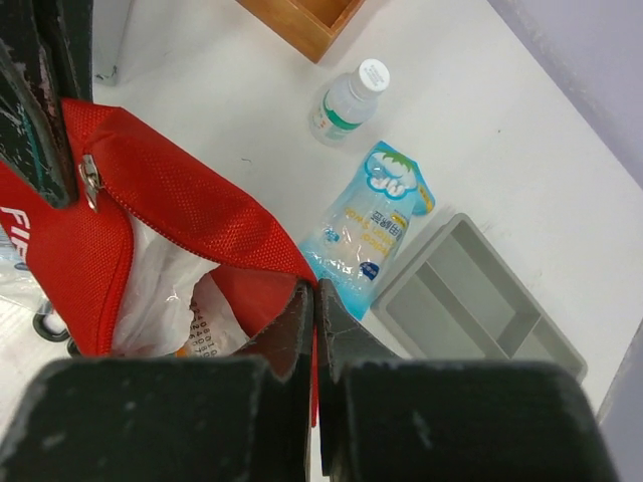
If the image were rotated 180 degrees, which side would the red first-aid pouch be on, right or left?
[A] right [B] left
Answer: A
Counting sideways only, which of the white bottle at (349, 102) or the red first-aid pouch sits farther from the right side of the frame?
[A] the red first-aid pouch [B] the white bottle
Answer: A
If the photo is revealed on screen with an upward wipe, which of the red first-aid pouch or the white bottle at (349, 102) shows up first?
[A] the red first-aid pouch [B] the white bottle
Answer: A
